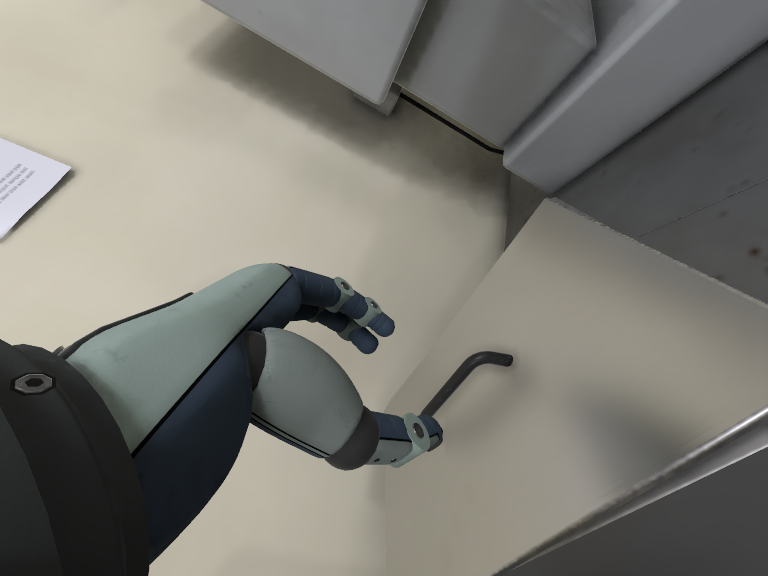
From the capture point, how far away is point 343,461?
85 mm

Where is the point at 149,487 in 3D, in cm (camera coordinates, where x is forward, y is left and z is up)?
(4.7, 3.7, -3.1)

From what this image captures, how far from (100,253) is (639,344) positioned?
47.6cm

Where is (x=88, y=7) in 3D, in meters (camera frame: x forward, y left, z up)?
(0.435, 0.427, 0.405)

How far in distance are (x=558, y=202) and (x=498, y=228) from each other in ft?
1.357

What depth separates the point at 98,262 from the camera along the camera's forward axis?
1.091 ft

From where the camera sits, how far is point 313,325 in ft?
1.306

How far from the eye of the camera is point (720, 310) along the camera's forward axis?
10.3 cm

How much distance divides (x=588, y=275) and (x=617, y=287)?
19mm

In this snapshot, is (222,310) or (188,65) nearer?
(222,310)

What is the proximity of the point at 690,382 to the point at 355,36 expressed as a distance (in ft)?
1.449

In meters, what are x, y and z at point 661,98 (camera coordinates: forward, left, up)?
(0.359, -0.331, 0.226)

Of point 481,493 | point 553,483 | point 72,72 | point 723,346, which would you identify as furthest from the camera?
point 72,72

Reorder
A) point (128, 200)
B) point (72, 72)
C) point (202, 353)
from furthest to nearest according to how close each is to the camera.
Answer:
point (72, 72) > point (128, 200) > point (202, 353)

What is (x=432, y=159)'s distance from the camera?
60.5cm

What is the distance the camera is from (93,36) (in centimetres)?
42.2

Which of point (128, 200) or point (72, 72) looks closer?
point (128, 200)

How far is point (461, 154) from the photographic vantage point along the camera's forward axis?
64.6 centimetres

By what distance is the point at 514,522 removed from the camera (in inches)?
5.55

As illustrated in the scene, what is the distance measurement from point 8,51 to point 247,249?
0.374 m

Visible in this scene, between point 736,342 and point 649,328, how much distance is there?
0.084ft

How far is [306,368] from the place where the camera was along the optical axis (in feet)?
0.254

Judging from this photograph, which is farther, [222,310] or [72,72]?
[72,72]
